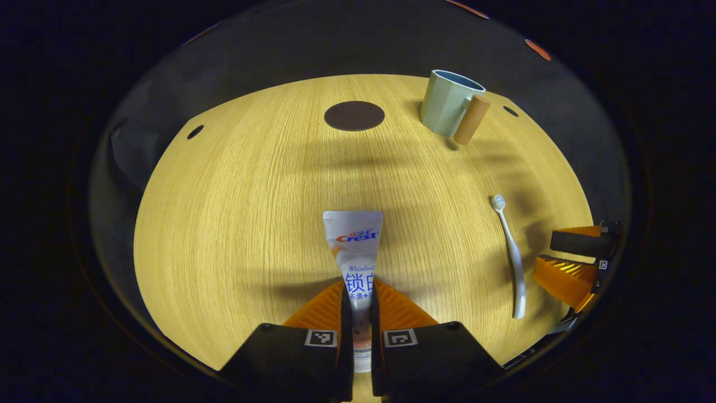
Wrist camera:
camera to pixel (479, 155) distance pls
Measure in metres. about 0.215 m
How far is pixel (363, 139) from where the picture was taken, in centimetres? about 22.1 cm
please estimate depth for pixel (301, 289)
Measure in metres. about 0.144 m
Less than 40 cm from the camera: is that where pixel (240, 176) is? yes
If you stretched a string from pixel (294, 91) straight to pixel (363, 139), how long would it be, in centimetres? about 24.3 cm
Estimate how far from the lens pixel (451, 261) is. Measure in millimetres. about 154 mm
